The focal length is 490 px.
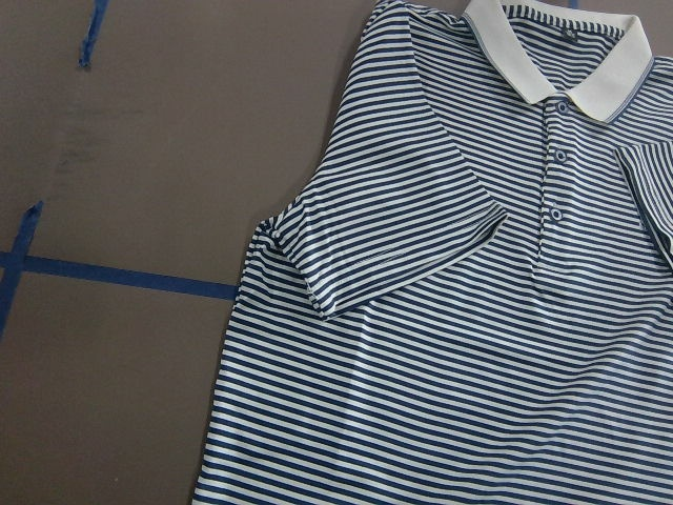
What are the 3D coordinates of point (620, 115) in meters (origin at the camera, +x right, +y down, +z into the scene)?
(0.247, -0.122, 0.424)

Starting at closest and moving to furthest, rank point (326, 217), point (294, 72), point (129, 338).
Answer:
point (129, 338)
point (326, 217)
point (294, 72)

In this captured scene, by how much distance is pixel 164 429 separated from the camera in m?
0.295

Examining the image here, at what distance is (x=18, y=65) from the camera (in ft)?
1.126

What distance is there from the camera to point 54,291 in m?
0.305

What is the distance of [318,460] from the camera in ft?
0.998

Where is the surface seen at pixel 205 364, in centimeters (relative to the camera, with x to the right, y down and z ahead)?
(-8.3, 6.9, 31.0)

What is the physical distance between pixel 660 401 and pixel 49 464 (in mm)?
405

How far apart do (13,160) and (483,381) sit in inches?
13.76

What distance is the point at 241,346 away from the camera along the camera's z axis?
0.314m

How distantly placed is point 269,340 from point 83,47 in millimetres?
253

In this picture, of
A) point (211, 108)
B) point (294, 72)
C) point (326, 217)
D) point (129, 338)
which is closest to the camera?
point (129, 338)

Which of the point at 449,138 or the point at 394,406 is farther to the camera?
the point at 449,138

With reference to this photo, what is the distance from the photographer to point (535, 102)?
1.338ft

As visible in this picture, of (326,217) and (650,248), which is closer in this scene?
(326,217)

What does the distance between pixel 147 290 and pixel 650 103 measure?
0.461 m

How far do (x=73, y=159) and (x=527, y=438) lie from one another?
360 millimetres

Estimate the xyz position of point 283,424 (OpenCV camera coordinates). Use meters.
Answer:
(-0.034, 0.106, 0.307)

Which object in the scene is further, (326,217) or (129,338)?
(326,217)

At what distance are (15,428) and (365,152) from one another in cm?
28.4

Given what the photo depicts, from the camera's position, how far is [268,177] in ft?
1.161

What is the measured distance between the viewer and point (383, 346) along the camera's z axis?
0.330 m

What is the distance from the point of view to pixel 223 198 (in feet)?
1.125
